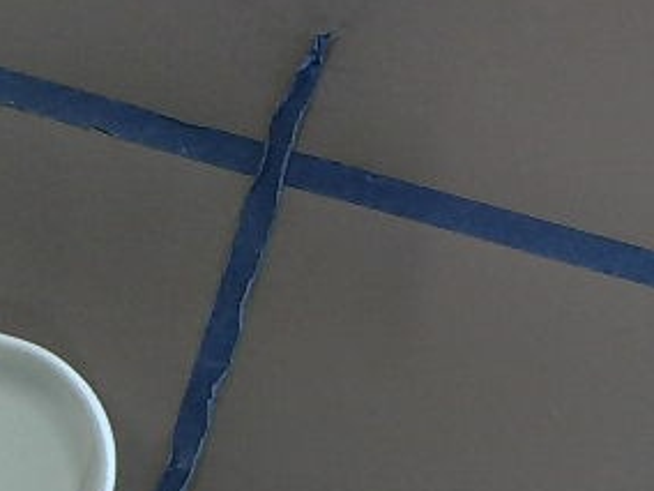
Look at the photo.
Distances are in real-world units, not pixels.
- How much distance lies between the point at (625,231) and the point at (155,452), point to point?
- ~5.5 inches
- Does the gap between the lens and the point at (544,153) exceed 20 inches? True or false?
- False
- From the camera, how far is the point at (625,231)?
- ~11.4 inches
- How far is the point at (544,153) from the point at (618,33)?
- ~1.6 inches
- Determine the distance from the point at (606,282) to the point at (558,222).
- ~0.8 inches
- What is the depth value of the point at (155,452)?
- ~11.4 inches
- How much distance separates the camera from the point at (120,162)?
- ~11.9 inches
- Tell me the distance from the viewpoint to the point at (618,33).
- ~11.7 inches
